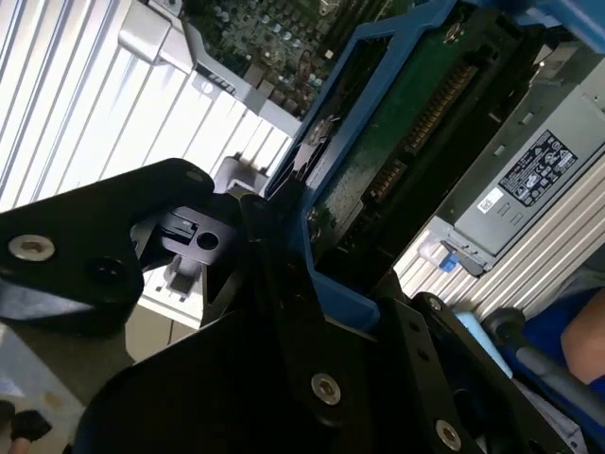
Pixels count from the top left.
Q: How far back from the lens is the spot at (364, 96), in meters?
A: ~0.137 meters
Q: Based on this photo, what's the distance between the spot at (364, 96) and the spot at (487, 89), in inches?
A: ~1.8 inches
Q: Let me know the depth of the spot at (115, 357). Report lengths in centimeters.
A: ~6.6 centimeters
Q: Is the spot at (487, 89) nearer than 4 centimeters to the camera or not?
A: no
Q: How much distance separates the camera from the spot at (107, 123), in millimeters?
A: ~469 millimeters
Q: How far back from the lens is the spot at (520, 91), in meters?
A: ~0.102 meters
